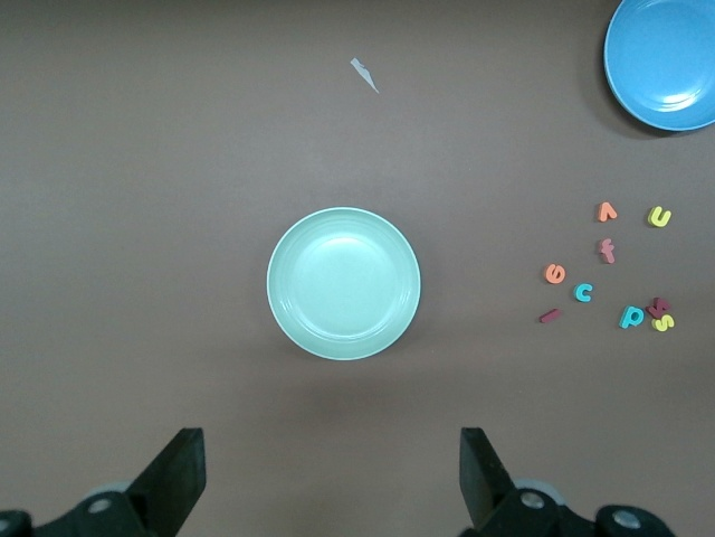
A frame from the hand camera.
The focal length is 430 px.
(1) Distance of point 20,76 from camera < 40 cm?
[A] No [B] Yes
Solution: [A] No
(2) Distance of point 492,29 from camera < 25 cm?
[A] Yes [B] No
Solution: [B] No
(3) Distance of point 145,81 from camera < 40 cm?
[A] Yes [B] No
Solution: [B] No
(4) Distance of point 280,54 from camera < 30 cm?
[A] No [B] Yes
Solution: [A] No
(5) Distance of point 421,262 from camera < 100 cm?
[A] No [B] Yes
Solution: [B] Yes
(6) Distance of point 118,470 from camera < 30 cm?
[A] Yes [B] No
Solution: [B] No
